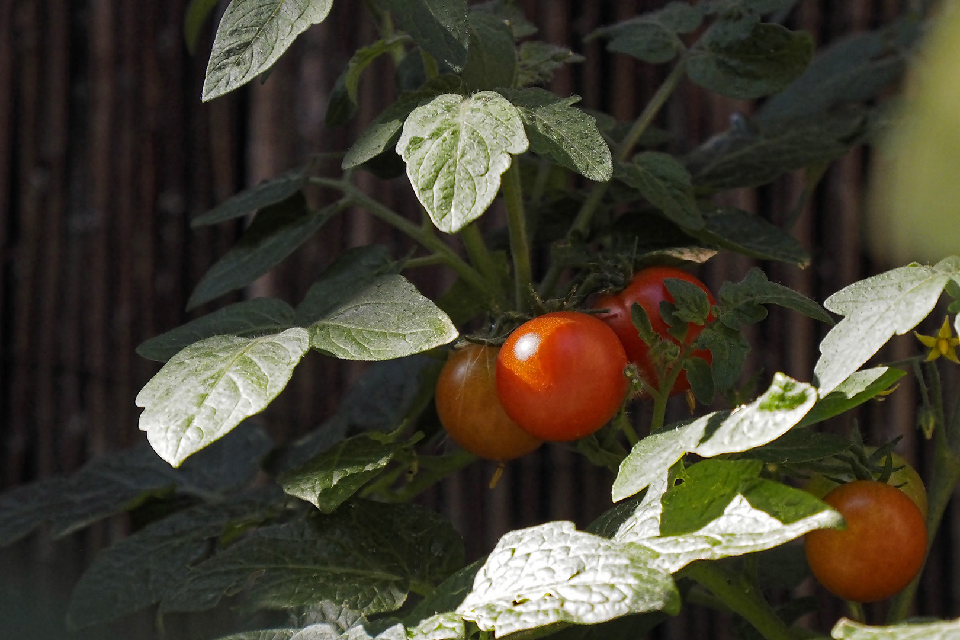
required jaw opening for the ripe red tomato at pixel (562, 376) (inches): 1.2
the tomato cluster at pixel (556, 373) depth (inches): 11.8
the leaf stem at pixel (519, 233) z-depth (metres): 0.339
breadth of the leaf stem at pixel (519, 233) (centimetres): 0.4
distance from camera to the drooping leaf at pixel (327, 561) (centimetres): 32.6
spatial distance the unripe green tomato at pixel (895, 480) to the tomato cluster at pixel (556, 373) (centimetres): 9.1
